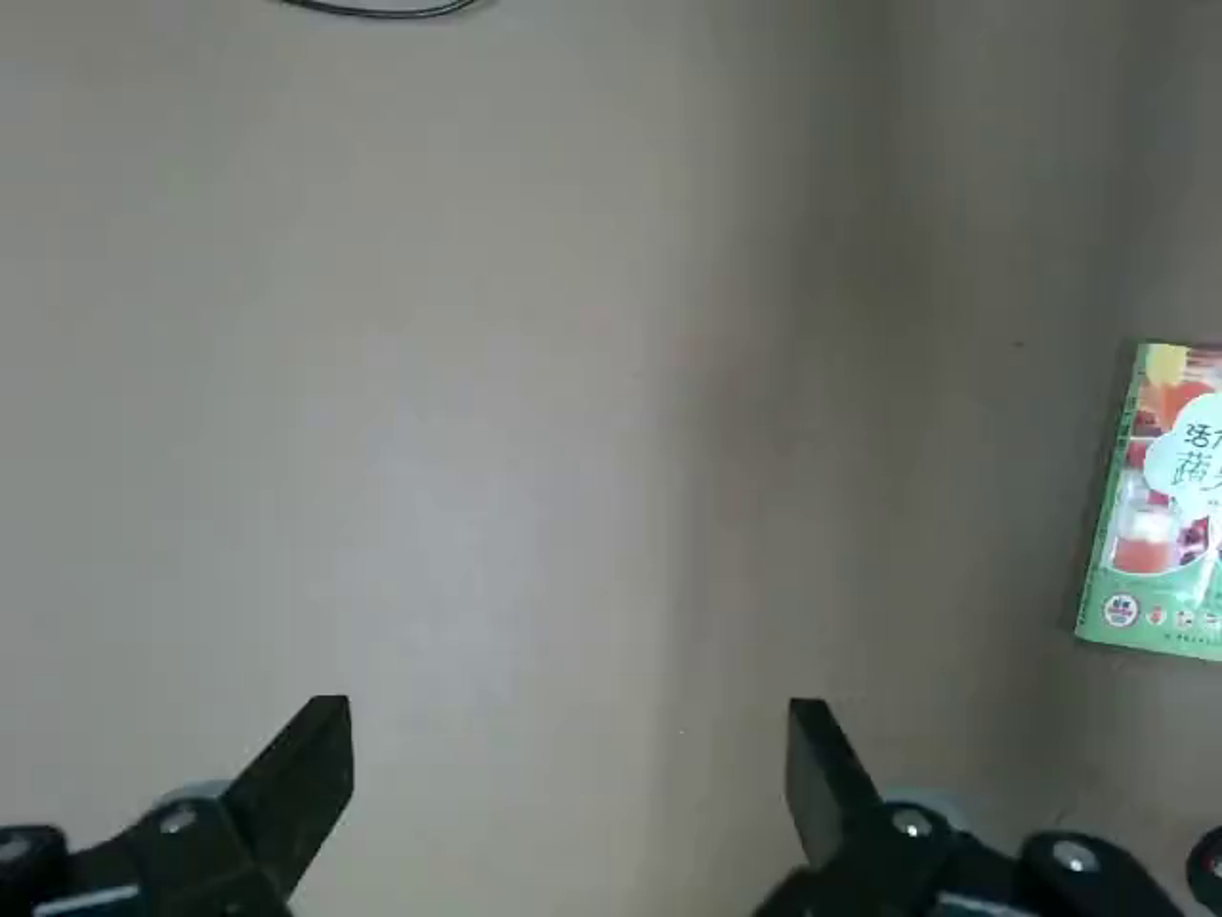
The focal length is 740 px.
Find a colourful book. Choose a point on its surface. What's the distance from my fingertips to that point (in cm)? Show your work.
Where the fingertips would meet: at (575, 709), depth: about 15.6 cm
Colourful book: at (1165, 497), depth: about 58.0 cm
Ahead = object depth - fingertip depth = 58.0 - 15.6 = 42.4 cm
Right of the fingertips: about 44.4 cm
Down from the fingertips: about -2.8 cm
Total distance = sqrt(ahead^2 + right^2 + down^2) = sqrt(42.4^2 + 44.4^2 + (-2.8)^2) = 61.5 cm
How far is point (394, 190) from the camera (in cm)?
55.9
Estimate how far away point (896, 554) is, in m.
0.594
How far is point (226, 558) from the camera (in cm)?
59.1
